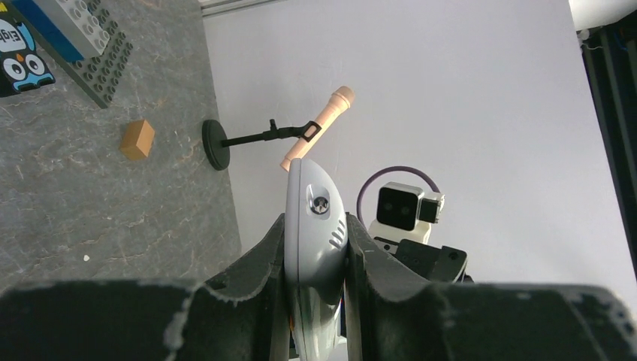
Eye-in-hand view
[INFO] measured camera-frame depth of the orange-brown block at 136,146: 0.410 meters
